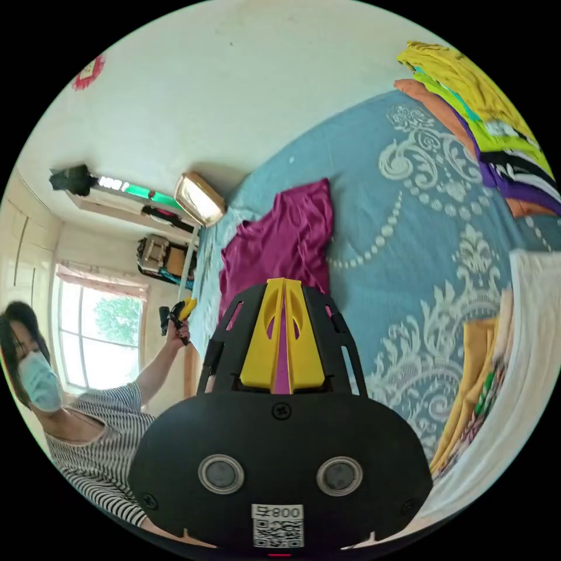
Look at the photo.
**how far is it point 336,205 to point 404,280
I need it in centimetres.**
Approx. 22.1 centimetres

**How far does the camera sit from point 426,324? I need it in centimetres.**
Approx. 17.4 centimetres

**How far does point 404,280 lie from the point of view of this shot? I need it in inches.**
Approx. 8.3 inches

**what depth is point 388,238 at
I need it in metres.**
Approx. 0.239 metres

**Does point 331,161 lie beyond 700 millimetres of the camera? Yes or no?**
No

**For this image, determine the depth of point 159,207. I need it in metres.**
Approx. 1.068 metres

